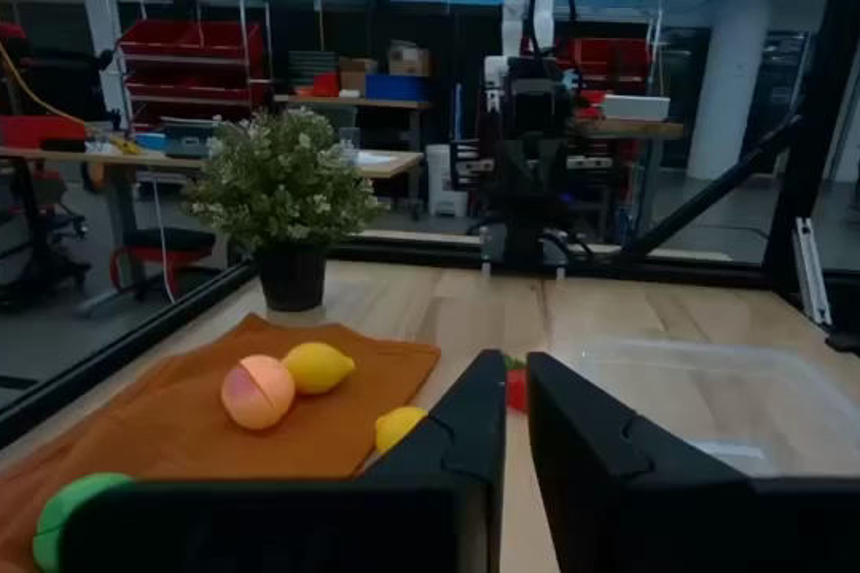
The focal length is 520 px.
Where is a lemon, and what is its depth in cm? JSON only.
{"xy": [316, 363], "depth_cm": 42.2}
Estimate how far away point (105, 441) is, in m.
0.327
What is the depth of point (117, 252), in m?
2.794
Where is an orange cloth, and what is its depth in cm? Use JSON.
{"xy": [160, 435], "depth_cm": 35.4}
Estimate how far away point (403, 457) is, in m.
0.064
